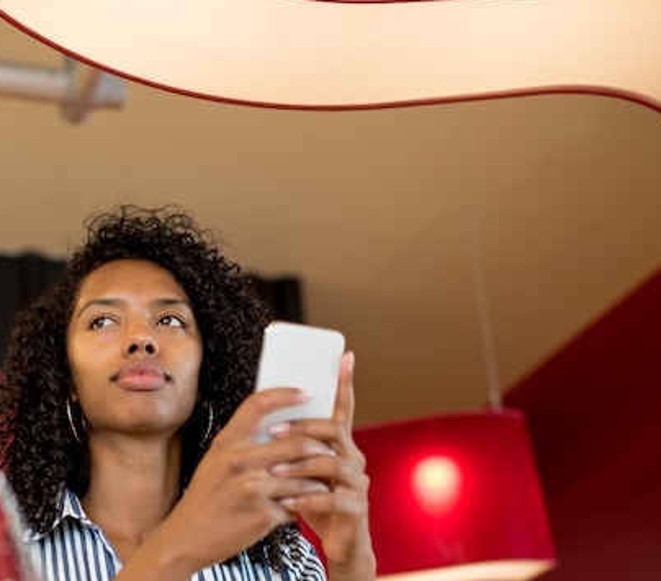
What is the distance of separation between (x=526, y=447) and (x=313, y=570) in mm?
2116

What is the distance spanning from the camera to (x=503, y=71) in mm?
1604

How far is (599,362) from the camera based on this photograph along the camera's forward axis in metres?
5.29

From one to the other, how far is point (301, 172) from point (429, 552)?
1.28 m

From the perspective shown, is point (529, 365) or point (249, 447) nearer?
point (249, 447)

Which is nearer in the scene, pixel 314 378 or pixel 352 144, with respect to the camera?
pixel 314 378

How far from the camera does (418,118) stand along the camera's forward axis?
4043mm

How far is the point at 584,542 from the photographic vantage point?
20.4ft

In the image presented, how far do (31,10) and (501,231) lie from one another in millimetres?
3366

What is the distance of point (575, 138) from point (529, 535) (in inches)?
50.9

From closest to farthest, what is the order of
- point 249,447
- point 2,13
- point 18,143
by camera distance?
point 249,447 < point 2,13 < point 18,143

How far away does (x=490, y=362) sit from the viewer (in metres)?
5.43

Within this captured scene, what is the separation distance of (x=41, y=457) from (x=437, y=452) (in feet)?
6.82

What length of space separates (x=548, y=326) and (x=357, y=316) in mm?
758

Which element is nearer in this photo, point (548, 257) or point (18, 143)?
point (18, 143)

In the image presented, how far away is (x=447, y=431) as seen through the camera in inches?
145

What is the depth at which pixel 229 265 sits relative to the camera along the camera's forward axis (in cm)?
196

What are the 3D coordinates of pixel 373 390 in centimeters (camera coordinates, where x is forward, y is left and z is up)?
(574, -17, -40)

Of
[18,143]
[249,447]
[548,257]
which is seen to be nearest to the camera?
[249,447]

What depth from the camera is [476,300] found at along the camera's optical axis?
5.15m

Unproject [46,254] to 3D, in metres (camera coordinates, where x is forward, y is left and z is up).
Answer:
(4.62, 0.91, 0.11)

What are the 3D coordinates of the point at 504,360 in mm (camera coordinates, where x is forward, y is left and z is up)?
(5650, -687, -277)

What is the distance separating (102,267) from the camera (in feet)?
5.86
